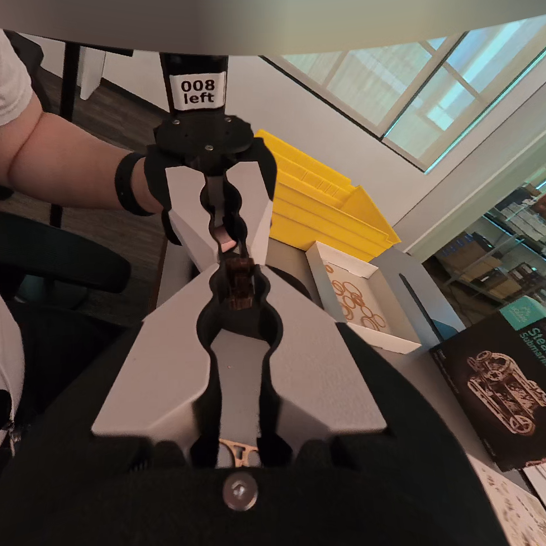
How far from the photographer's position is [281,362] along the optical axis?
0.079 metres

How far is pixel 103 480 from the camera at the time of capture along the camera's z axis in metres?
0.050

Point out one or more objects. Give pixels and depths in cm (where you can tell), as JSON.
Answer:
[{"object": "dark kit box", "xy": [512, 388], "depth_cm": 45.4}, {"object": "desk", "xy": [430, 377], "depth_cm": 50.9}, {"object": "white tray", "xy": [329, 273]}, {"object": "yellow bin", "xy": [322, 213], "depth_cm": 49.8}]

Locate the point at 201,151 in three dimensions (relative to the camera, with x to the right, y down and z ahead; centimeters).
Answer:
(-5.1, -8.5, 20.4)

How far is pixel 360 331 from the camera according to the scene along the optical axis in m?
0.438

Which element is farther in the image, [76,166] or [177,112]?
[76,166]

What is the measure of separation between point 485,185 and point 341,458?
150.42 inches

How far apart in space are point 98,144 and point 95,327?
9.50 inches

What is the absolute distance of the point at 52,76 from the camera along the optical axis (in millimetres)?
1949

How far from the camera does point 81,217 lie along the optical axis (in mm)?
1262

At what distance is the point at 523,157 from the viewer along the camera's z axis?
121.20 inches

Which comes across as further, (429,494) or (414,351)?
(414,351)

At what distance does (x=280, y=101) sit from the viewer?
2.627m

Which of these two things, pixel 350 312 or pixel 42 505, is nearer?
pixel 42 505

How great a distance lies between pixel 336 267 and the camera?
1.937 feet

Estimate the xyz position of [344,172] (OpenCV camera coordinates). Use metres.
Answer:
(0.732, -1.043, 3.190)

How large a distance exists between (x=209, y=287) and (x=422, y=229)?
379.3 cm

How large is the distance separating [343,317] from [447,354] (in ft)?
0.839
